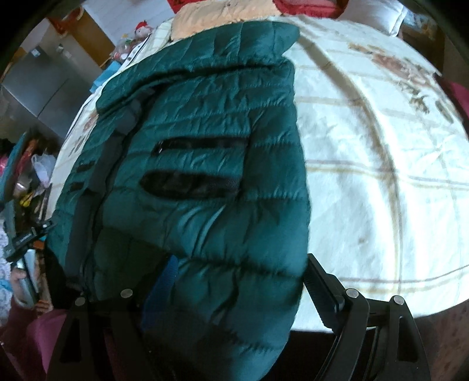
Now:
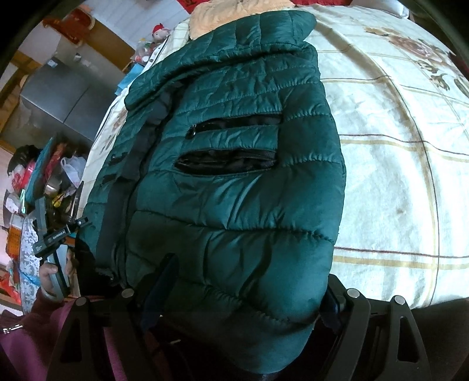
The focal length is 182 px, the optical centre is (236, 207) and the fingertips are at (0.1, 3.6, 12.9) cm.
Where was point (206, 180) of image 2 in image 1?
[170, 206]
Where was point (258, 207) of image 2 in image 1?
[223, 243]
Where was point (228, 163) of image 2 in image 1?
[192, 189]
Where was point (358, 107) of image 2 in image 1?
[330, 132]
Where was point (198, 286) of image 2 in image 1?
[165, 310]
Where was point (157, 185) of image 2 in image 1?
[123, 204]
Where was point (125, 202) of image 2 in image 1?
[91, 216]
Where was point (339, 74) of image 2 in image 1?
[314, 93]
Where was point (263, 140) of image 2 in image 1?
[228, 166]
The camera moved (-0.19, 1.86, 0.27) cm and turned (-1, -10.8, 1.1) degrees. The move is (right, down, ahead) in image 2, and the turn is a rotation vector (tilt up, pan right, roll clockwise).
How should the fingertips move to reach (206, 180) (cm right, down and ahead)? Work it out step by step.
Same point in image 1: (170, 206)
Lens distortion: small
With the camera's turn undone = (170, 206) rotated by (1, 10.8, -1.1) degrees = (207, 204)
Shift in y = 204 − 180 = 24 px
Pixels from centre = 204 − 207 = -3 px
Depth = (focal length × move down − pixels from centre × move ahead) ÷ shift = (182 × 1.86 − (-3) × 0.27) ÷ 24 = (338.52 − (-0.81)) ÷ 24 = 339.33 ÷ 24 = 14.1 cm
Right of the camera = (x − centre x) × depth ÷ focal length = (206 − 236) × 14.1 ÷ 182 = -2.3 cm
Down from the camera = (y − centre y) × depth ÷ focal length = (180 − 207) × 14.1 ÷ 182 = -2.1 cm
From the fingertips = (right, down, depth) − fingertips = (-2.3, -2.1, 14.1) − (0.1, 3.6, 12.9) = (-2.4, -5.7, 1.2) cm
If I closed now, would that point be between the fingertips? no
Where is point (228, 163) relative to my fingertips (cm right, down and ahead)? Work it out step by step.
Same point in image 1: (192, 189)
Lens distortion: small
With the camera's turn undone = (192, 189) rotated by (1, 10.8, -1.1) degrees = (227, 187)
Shift in y = 187 − 163 = 24 px
Pixels from centre = 187 − 207 = -20 px
Depth = (focal length × move down − pixels from centre × move ahead) ÷ shift = (182 × 1.86 − (-20) × 0.27) ÷ 24 = (338.52 − (-5.4)) ÷ 24 = 343.92 ÷ 24 = 14.3 cm
Right of the camera = (x − centre x) × depth ÷ focal length = (228 − 236) × 14.3 ÷ 182 = -0.6 cm
Down from the camera = (y − centre y) × depth ÷ focal length = (163 − 207) × 14.3 ÷ 182 = -3.5 cm
From the fingertips = (right, down, depth) − fingertips = (-0.6, -3.5, 14.3) − (0.1, 3.6, 12.9) = (-0.7, -7.1, 1.4) cm
If I closed now, would that point be between the fingertips? no
